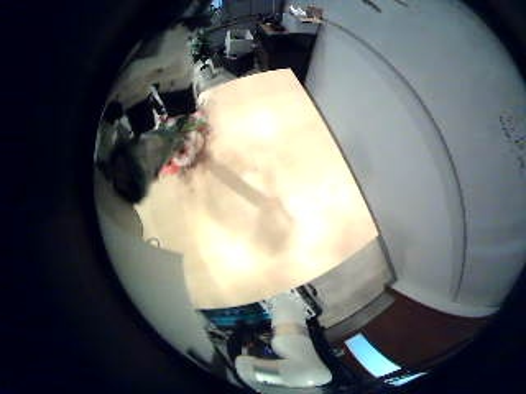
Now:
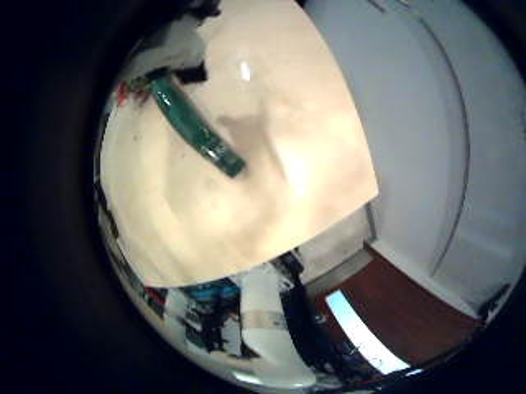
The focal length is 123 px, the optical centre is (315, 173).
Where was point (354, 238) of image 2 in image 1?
[374, 282]
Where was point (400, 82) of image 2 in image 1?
[391, 137]
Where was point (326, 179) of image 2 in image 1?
[336, 227]
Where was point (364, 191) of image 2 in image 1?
[365, 233]
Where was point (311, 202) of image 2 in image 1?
[328, 243]
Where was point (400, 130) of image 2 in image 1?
[399, 176]
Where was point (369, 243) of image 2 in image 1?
[390, 285]
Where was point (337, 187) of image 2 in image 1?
[345, 232]
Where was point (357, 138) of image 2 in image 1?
[355, 198]
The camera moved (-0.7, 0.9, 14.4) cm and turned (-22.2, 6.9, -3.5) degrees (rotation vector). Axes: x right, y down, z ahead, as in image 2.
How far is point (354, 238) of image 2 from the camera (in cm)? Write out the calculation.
Match in image 1: (374, 282)
Lens distortion: too large to triangulate
Estimated depth ~ 125.5 cm
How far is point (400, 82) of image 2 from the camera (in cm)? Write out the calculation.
Match in image 1: (391, 137)
Lens distortion: too large to triangulate
Estimated depth ~ 41.9 cm
